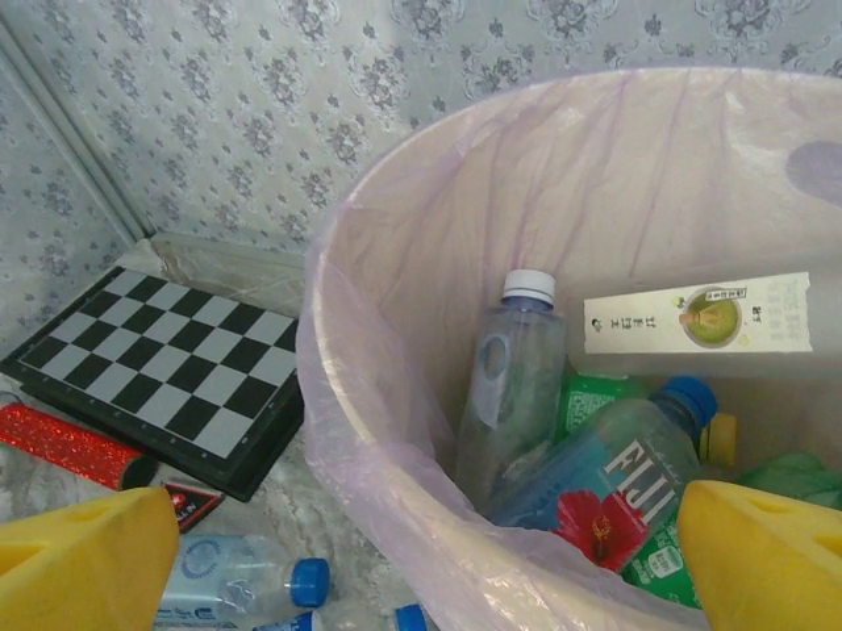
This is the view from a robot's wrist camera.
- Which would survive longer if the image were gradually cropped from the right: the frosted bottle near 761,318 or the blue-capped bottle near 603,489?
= the blue-capped bottle
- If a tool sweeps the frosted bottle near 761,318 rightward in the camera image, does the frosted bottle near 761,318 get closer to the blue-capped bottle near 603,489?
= no
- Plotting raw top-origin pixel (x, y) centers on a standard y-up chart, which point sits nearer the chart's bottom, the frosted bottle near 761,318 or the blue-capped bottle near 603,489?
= the frosted bottle
